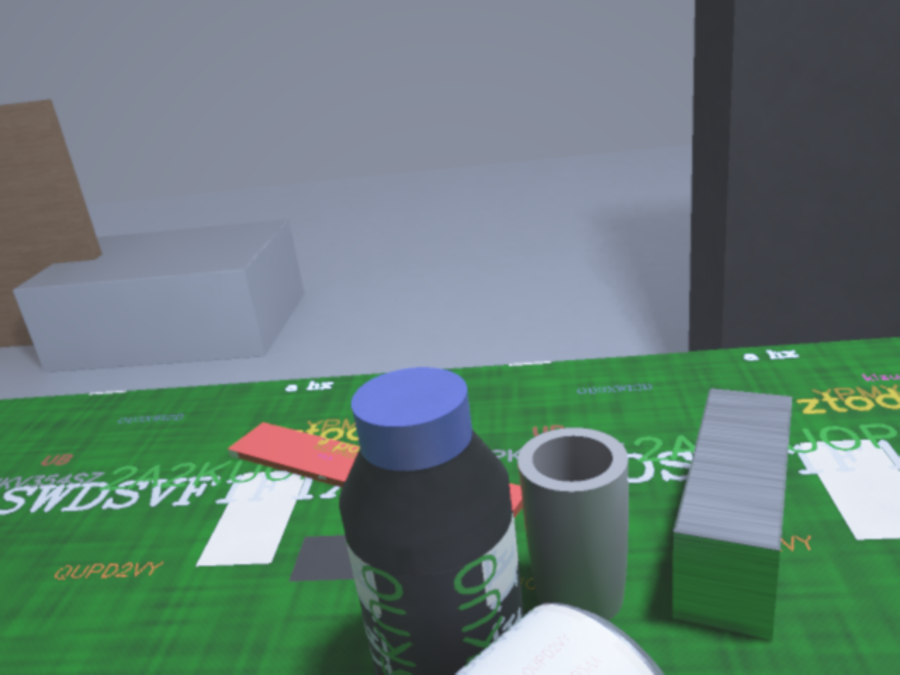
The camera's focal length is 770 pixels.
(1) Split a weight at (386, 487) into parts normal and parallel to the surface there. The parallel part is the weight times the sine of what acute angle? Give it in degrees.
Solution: approximately 61 deg
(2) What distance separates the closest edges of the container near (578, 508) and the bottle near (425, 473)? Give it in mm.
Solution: approximately 9 millimeters
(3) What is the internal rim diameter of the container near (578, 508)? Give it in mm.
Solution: approximately 24 millimeters
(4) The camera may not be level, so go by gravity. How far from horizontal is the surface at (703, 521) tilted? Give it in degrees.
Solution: approximately 0 deg
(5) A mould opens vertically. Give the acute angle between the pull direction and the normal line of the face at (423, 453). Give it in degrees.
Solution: approximately 90 deg
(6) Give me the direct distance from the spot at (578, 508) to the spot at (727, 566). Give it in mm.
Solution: approximately 48 millimeters
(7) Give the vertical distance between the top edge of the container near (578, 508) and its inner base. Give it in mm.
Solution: approximately 50 millimeters
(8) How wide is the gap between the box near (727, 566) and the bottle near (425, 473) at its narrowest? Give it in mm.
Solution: approximately 47 millimeters
